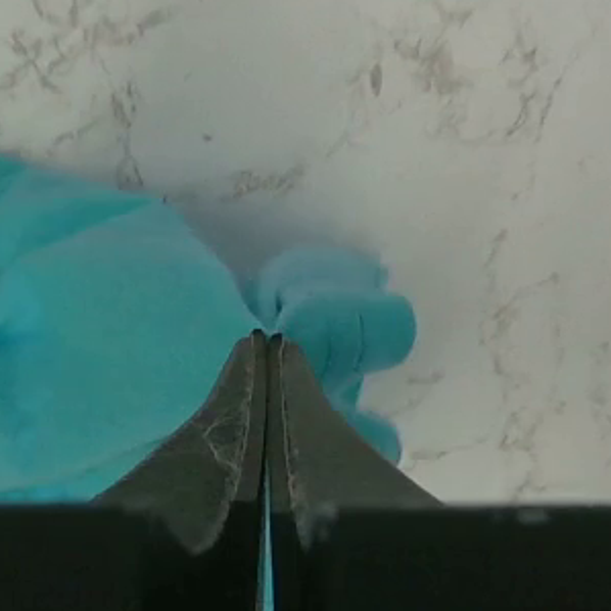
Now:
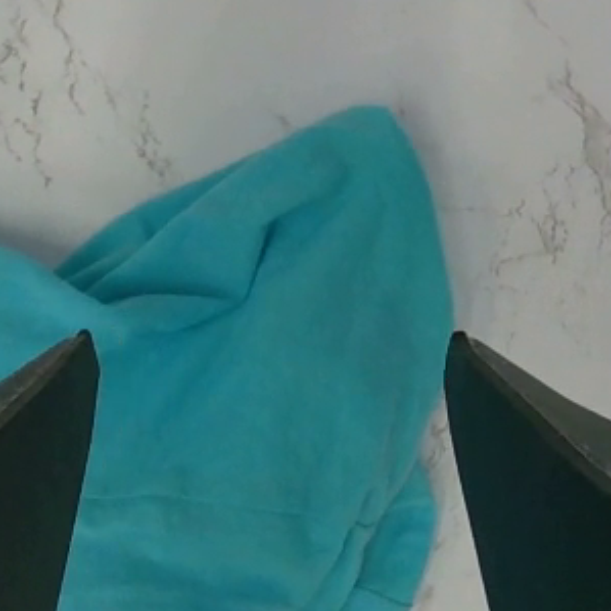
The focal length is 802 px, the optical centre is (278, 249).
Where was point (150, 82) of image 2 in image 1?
out of view
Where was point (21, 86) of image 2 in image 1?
out of view
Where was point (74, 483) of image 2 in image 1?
on the gripper
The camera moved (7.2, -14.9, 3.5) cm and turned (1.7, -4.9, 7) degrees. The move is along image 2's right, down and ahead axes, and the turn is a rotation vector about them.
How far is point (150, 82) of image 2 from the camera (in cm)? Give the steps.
Same point in image 1: out of view, so can't triangulate
Depth ≈ 33.8 cm
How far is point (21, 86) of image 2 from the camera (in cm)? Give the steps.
Same point in image 1: out of view, so can't triangulate
Depth ≈ 33.8 cm
